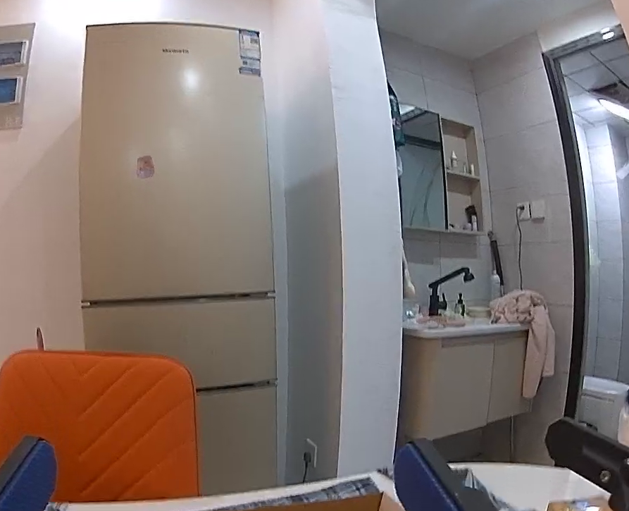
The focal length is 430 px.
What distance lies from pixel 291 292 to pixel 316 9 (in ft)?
3.705

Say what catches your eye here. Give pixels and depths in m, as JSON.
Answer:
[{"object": "orange chair", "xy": [91, 419], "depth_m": 0.521}]

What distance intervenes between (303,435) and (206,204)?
0.997m

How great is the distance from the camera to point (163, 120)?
1.097 meters

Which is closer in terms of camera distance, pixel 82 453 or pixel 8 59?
pixel 82 453

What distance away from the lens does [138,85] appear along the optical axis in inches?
42.19

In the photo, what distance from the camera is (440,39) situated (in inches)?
87.28

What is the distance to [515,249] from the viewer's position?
7.065ft

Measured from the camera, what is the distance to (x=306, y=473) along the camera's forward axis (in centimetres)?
154.8

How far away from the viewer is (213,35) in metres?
1.176

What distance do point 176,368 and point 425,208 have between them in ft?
5.731

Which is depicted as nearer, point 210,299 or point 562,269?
point 210,299

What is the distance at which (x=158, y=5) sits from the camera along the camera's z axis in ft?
5.299

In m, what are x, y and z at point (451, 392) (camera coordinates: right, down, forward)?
(0.548, 0.500, 1.561)

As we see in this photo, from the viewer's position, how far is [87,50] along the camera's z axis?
39.84 inches

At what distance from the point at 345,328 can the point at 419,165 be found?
42.41 inches

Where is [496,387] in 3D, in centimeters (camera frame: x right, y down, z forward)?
(80.4, 52.2, 168.3)

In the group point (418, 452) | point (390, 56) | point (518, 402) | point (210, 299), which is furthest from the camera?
point (390, 56)
